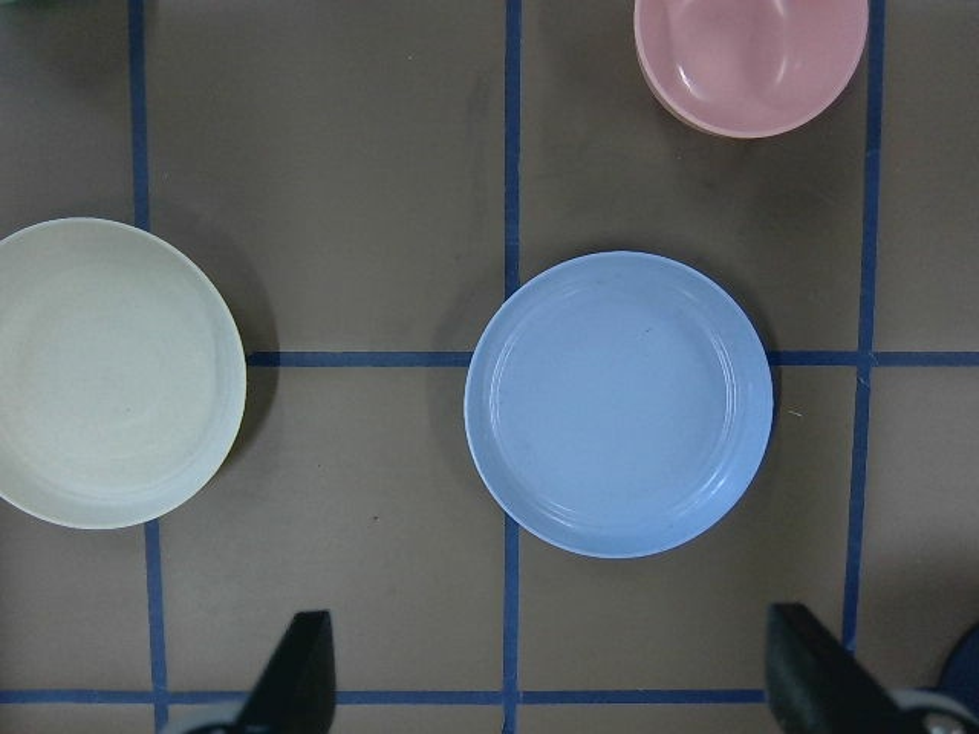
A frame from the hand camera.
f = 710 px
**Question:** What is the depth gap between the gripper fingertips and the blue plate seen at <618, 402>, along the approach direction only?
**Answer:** 33 cm

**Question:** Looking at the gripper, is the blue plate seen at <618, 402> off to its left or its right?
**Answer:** Right

